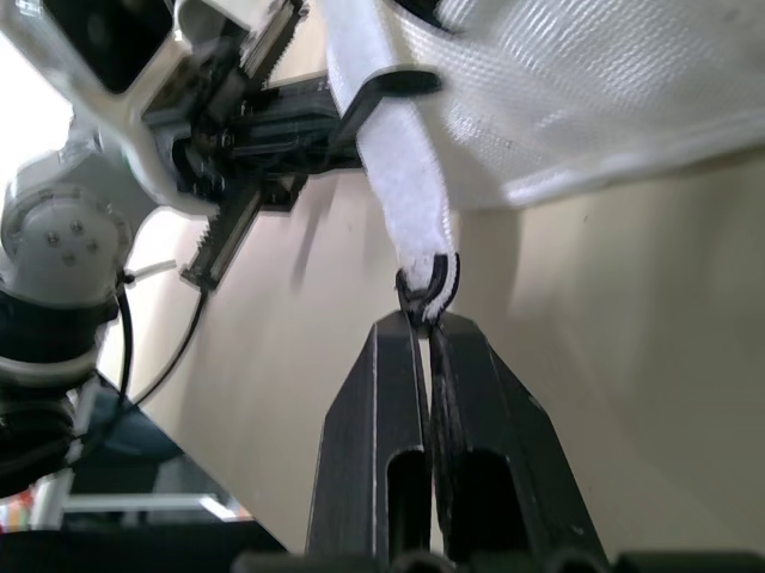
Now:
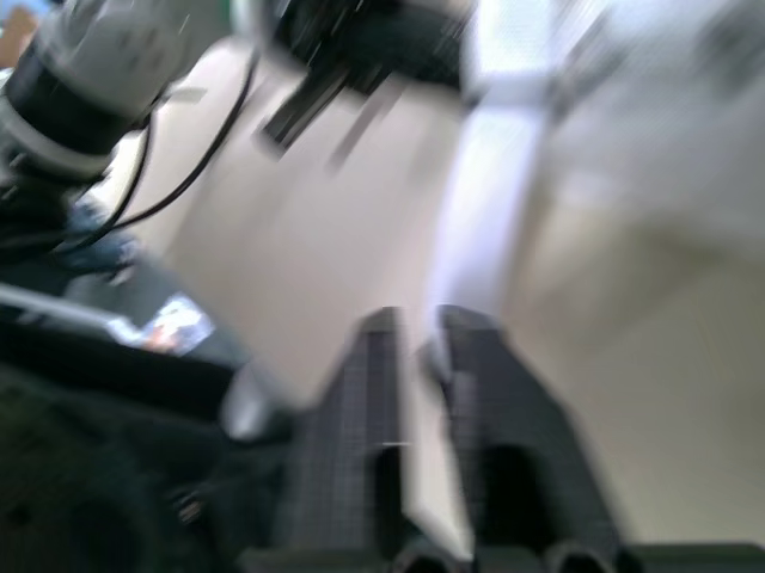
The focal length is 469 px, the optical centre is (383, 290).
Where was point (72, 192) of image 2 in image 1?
[52, 404]
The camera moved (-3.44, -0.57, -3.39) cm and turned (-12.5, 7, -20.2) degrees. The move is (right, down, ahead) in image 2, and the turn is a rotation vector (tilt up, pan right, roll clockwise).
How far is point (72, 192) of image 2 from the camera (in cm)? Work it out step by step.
Match in image 1: (52, 404)
Lens distortion: small
Without the rotation = (52, 404) rotated by (12.5, -7, 20.2) degrees = (-44, 165)
Shift in x = -44 - 72 = -116 px
Pixels from centre = -44 - 383 = -427 px
Depth = (focal length * move right - pixels from centre * move ahead) / shift = (469 * (-3.44) - (-427) * (-3.39)) / (-116) = (-1613.36 - 1447.53) / (-116) = -3060.89 / (-116) = 26.4 cm
